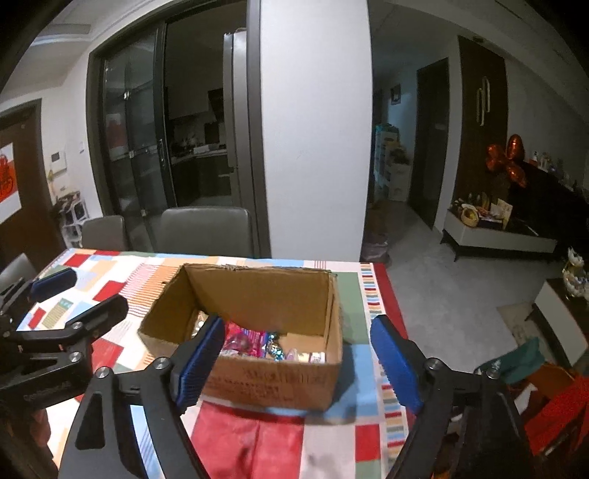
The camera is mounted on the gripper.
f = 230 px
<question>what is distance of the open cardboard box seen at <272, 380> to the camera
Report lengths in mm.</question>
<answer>~207 millimetres.</answer>
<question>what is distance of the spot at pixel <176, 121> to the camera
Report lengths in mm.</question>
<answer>~2927 millimetres.</answer>
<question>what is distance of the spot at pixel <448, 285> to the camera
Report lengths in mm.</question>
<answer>~1528 millimetres.</answer>
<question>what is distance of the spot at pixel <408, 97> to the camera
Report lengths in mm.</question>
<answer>~2594 millimetres.</answer>
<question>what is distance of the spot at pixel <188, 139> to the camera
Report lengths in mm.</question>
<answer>~3190 millimetres.</answer>
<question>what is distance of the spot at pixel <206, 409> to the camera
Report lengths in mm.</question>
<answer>~261 millimetres.</answer>
